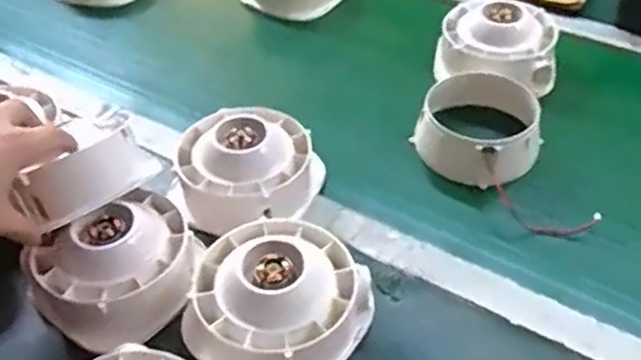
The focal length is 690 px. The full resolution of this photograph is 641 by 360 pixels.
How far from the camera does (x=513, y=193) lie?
27.40 inches

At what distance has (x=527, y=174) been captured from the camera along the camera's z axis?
0.706 m

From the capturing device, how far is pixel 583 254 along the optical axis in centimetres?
64.4

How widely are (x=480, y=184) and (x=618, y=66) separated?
0.263 m

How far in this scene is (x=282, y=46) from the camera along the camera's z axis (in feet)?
2.939

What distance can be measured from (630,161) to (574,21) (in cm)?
21.9

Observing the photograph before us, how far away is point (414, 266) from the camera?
2.015 feet

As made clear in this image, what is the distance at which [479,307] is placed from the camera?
58.4 cm

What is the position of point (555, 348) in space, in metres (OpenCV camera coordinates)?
(0.187, 0.135, 0.551)

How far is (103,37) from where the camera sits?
0.873m

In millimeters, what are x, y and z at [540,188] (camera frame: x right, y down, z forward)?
(222, 8, 699)

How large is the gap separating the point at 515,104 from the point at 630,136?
14.0cm

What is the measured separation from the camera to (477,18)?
80.6 centimetres

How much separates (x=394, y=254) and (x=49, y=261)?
292mm

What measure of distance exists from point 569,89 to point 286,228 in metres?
0.390

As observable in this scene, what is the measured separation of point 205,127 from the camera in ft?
2.192

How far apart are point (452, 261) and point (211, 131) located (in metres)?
0.254

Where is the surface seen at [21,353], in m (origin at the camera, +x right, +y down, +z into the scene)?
(-0.237, 0.138, 0.548)
